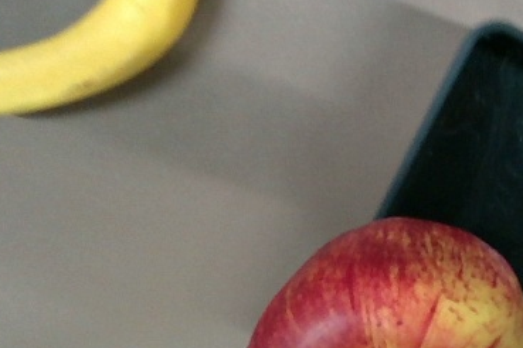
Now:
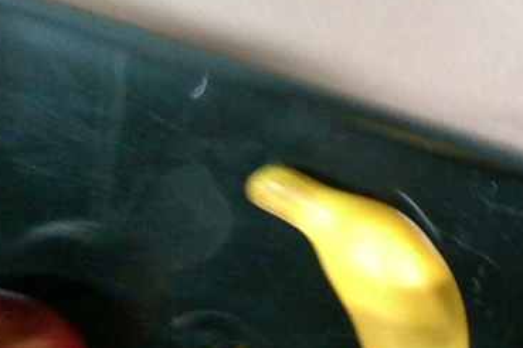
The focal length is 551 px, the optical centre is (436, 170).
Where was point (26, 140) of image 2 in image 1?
out of view
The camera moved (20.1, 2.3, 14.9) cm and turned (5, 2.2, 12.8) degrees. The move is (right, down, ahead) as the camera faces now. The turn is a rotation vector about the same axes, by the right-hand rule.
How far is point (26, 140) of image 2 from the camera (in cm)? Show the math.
In image 1: out of view, so can't triangulate
Depth ≈ 19.8 cm
